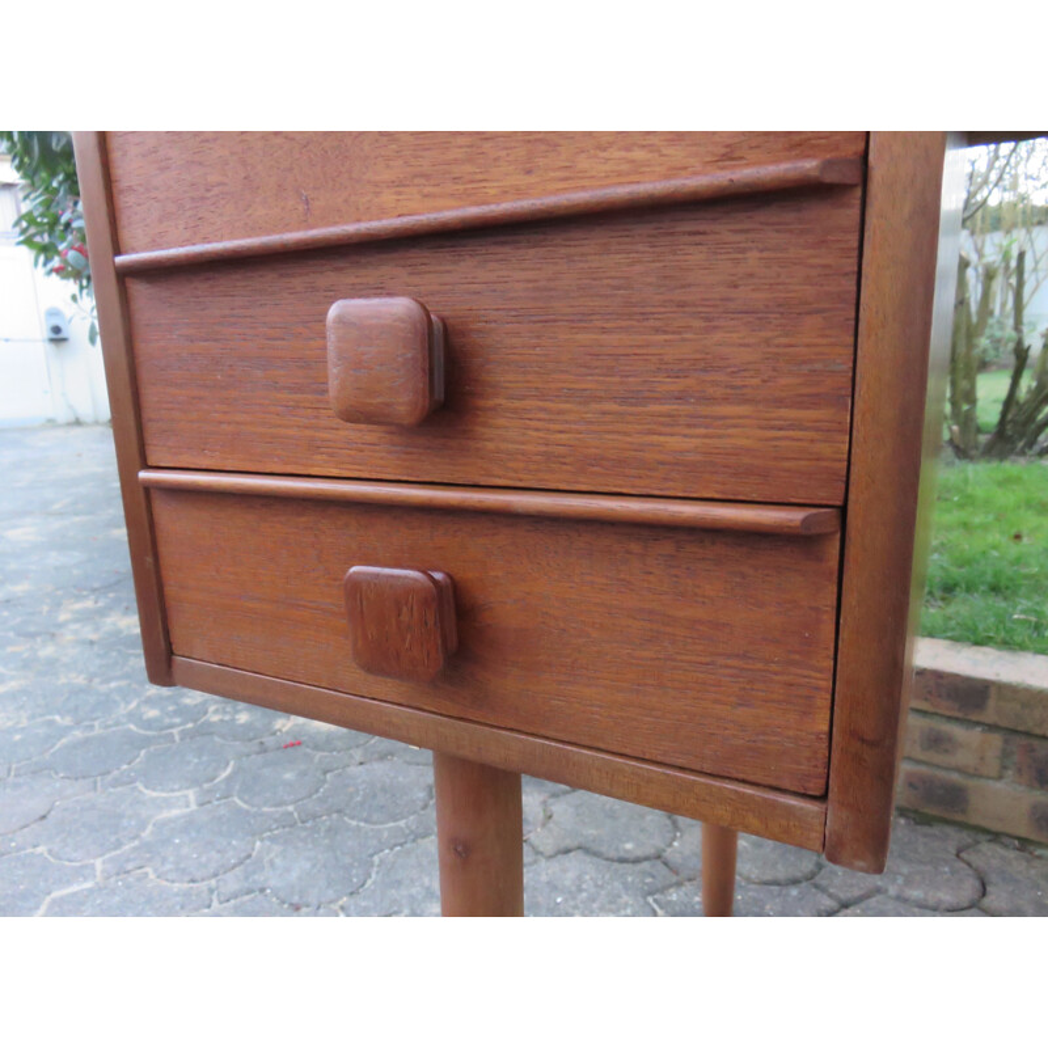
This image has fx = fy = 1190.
The range from the camera to the lower drawer front at (x=535, y=621) is 55.0 cm.
In camera coordinates, the upper drawer front at (x=396, y=174) has a depth of 53.8 cm.
The distance from the camera to point (x=641, y=749) is 54.4 cm.
The vector from the lower drawer front at (x=535, y=621) to point (x=638, y=342) has a length of 13.8 cm.
In this image, the depth of point (x=760, y=502) is roughly 49.3 cm.
The paving stone at (x=312, y=862) has a depth from the camera of 131.4 cm.
The distance between the lens and the drawer lip pull at (x=519, y=210) is 50.5 cm.
